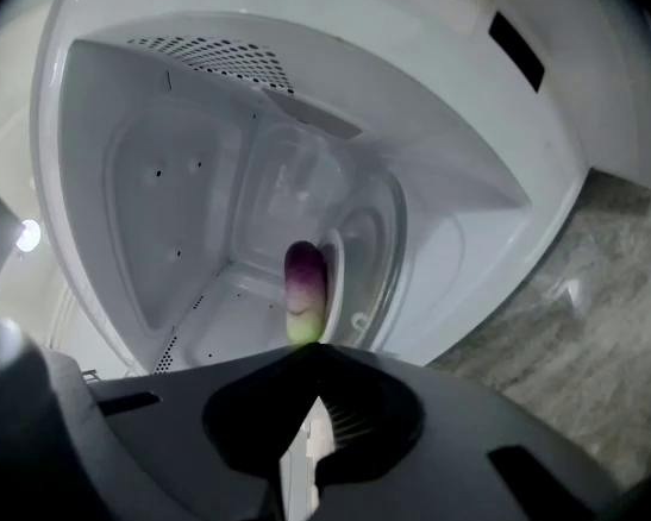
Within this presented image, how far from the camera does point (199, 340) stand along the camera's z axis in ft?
0.642

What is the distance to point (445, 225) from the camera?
75 millimetres

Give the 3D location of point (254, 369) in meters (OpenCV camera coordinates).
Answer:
(-0.031, 0.048, 0.069)

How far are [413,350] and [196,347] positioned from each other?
24.2 cm

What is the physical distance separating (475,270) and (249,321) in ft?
0.913

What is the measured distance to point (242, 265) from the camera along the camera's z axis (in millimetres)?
308

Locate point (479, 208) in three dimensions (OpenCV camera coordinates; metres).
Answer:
(0.062, -0.021, 0.059)

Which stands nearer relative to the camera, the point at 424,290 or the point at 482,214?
the point at 482,214

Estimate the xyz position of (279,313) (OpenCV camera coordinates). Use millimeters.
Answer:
(-78, 89, 290)

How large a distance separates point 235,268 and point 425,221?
1.019ft

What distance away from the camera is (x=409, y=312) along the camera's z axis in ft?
0.277

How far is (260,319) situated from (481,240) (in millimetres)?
284

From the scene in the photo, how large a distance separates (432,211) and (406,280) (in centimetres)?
3.9

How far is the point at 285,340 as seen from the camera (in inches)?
9.84

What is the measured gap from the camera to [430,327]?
0.074 metres

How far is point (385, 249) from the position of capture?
11.8 cm

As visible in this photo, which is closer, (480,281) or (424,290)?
(480,281)

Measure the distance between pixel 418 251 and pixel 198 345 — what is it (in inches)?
10.28

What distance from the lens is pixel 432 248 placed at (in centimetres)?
8.1

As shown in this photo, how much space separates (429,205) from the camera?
0.087 metres
